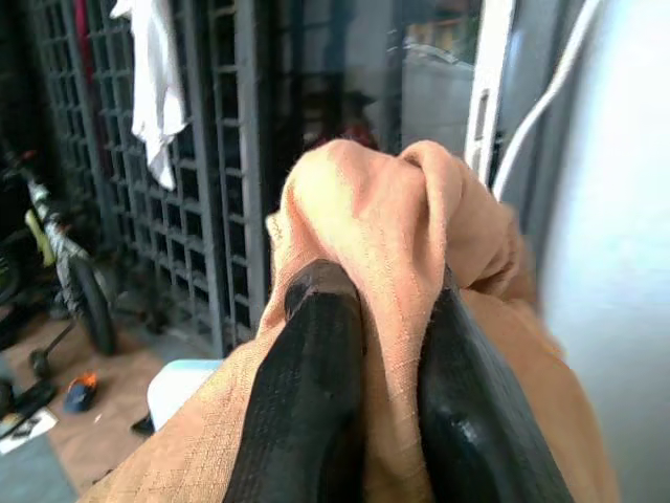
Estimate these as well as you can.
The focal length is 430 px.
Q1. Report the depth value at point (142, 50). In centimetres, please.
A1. 117.2 centimetres

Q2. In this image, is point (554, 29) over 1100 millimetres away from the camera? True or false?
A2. False

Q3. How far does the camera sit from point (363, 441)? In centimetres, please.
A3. 6.1 centimetres

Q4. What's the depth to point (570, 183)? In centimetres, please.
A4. 67.6 centimetres

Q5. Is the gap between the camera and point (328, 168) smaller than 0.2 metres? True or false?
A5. True

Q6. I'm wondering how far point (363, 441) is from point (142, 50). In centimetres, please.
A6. 135.6 centimetres

